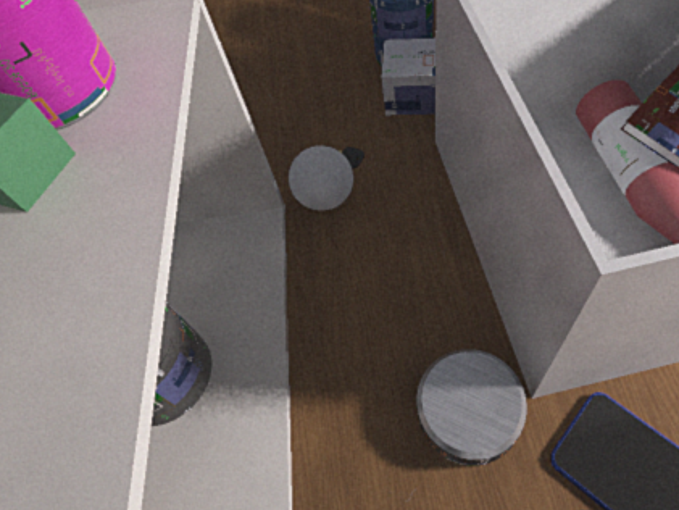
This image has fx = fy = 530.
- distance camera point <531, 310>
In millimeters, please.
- approximately 381 millimeters
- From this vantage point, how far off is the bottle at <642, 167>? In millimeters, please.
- approximately 469 millimeters
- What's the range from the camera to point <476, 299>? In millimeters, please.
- approximately 490 millimeters
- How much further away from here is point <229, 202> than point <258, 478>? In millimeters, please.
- approximately 119 millimeters
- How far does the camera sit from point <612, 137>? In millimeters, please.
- approximately 499 millimeters
